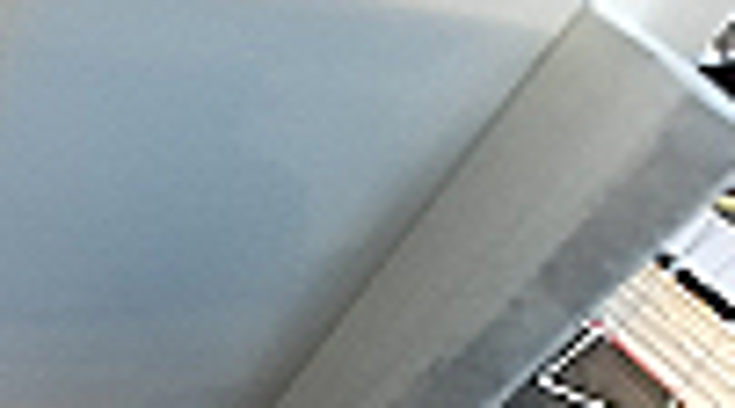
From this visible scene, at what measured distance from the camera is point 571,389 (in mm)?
2258

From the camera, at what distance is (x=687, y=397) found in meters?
2.676

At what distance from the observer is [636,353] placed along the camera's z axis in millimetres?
2738

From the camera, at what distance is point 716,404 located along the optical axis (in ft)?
9.091
